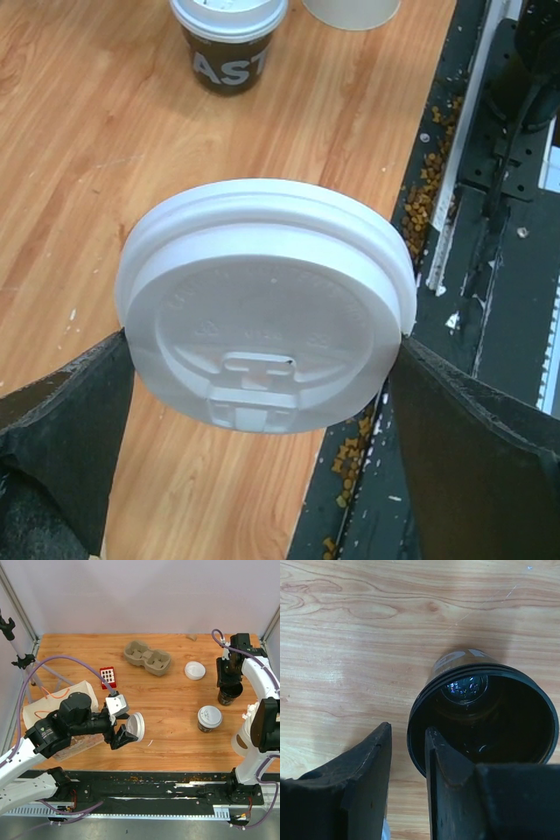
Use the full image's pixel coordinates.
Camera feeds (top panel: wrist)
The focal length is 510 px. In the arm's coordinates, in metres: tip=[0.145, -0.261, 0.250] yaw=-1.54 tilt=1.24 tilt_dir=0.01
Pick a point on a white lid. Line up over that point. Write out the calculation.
White lid: at (266, 280)
Going straight down, the gripper lands at: (263, 343)
Gap right in the picture ≈ -0.001 m
Gap up in the picture ≈ 0.007 m
Picture right, in the arm's axes = (cos(yaw), sin(yaw)) = (cos(-1.54), sin(-1.54)) = (0.031, -1.000)
Picture up, in the arm's axes = (-sin(yaw), cos(yaw)) = (1.000, 0.031)
Move = gap right × picture right + gap up × picture up = -0.001 × (0.031, -1.000) + 0.007 × (1.000, 0.031) = (0.007, 0.001) m
New position = tip + move = (0.145, -0.261) + (0.007, 0.001) = (0.152, -0.260) m
Length of the move = √(0.007² + 0.001²) = 0.007 m
Lined up already (within 0.02 m)? 0.007 < 0.02, so yes
